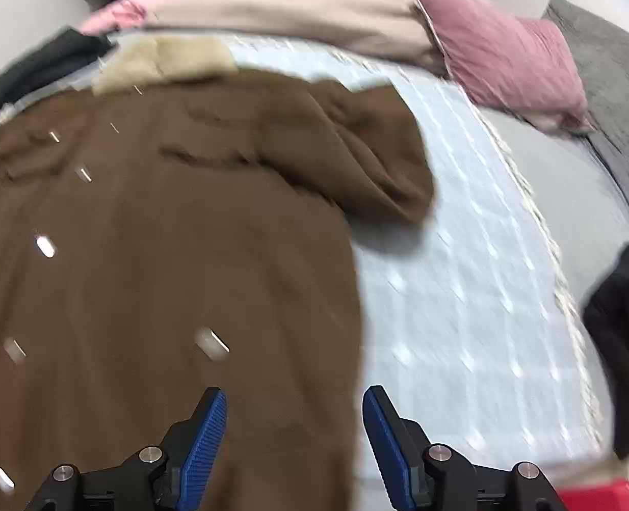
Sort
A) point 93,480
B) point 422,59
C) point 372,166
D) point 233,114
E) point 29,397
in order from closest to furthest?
point 93,480 → point 29,397 → point 372,166 → point 233,114 → point 422,59

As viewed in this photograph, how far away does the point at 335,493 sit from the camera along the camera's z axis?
0.16 meters

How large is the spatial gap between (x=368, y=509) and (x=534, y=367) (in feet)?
0.82

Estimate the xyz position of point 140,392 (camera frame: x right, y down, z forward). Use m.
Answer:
(-0.119, 0.089, 0.177)

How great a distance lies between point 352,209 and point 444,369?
0.18 m

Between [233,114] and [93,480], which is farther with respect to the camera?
[233,114]

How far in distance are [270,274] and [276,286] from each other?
0.01m

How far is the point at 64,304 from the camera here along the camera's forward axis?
0.658 feet

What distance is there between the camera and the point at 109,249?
0.796 feet

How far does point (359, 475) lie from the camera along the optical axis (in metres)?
0.20

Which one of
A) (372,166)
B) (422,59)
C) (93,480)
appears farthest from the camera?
(422,59)

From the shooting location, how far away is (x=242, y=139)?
36.5cm

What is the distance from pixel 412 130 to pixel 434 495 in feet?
1.13

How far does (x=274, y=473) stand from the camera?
0.16 metres

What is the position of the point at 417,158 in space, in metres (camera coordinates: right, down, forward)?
(0.111, -0.108, 0.321)

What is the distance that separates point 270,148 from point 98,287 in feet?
0.77

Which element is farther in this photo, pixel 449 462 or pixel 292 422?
pixel 292 422

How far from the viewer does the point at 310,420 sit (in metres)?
0.19

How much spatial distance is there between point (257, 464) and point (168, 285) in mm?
147

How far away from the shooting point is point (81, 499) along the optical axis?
0.151 ft

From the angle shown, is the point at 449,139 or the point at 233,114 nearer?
the point at 233,114

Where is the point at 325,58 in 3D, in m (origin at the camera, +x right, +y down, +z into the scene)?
(0.033, -0.462, 0.630)

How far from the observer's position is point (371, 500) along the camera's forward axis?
18.5 centimetres
